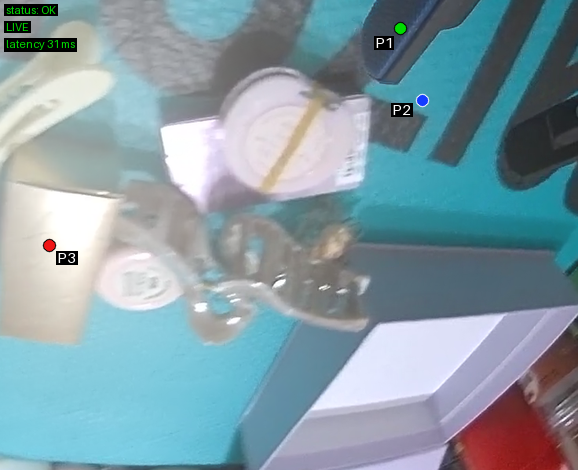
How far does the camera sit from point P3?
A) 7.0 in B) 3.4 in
A
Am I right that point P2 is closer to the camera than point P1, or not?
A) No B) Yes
A
